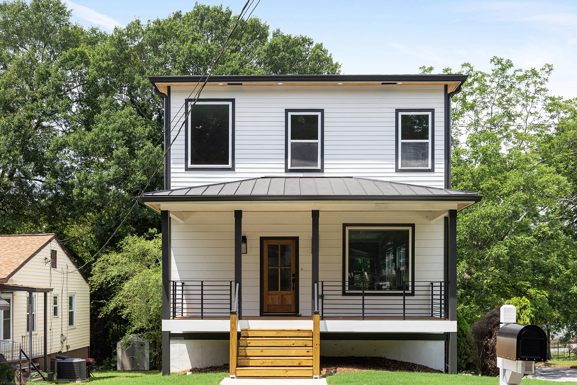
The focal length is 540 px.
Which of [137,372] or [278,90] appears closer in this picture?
[278,90]

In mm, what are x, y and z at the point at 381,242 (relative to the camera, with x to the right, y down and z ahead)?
(2460, 1335, 14286)

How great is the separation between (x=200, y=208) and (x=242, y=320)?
9.04 feet

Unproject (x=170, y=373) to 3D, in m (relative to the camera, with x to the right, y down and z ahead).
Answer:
(-2.78, 4.25, 12.72)

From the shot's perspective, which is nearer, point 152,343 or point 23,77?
point 152,343

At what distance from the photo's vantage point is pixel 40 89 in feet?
83.0

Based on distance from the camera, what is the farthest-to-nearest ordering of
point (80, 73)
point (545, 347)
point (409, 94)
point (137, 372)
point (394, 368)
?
point (80, 73), point (137, 372), point (409, 94), point (394, 368), point (545, 347)

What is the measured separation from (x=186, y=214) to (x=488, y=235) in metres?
10.5

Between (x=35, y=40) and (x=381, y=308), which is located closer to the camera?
(x=381, y=308)

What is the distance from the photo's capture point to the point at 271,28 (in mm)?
32554

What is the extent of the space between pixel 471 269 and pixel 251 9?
13.4 m

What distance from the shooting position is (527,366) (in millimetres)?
4251

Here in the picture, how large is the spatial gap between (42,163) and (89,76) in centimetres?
462

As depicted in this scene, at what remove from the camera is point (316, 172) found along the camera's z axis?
1454 centimetres

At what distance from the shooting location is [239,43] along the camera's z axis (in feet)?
97.9

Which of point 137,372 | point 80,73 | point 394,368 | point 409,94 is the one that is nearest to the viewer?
point 394,368

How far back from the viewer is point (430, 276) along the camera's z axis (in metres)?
14.0

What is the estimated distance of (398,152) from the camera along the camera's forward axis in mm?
14470

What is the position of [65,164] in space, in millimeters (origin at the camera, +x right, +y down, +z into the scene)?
(-10148, -1263, 24721)

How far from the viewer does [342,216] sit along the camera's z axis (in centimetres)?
1438

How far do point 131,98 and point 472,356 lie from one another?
20.5 meters

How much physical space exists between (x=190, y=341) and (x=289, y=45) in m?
20.8

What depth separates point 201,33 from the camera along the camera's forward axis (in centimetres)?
2954
